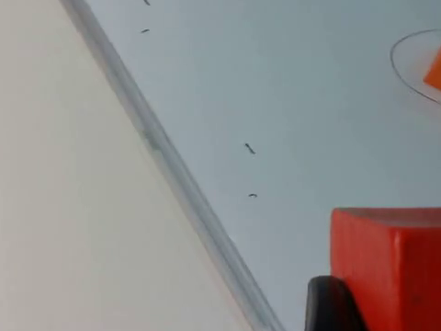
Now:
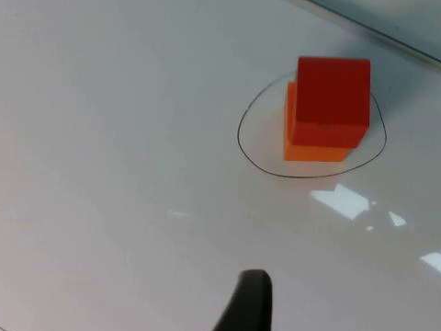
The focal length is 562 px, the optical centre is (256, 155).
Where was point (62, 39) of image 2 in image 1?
out of view
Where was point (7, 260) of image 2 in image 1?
[9, 110]
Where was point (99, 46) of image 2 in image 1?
out of view
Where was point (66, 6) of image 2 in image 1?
out of view
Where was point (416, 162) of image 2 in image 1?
out of view
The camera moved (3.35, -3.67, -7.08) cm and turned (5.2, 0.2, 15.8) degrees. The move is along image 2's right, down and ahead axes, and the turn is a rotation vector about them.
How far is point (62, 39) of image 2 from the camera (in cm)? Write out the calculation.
Match in image 1: out of view, so can't triangulate
Depth by eye: about 60.4 cm
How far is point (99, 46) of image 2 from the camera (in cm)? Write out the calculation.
Match in image 1: out of view, so can't triangulate
Depth by eye: about 60.0 cm
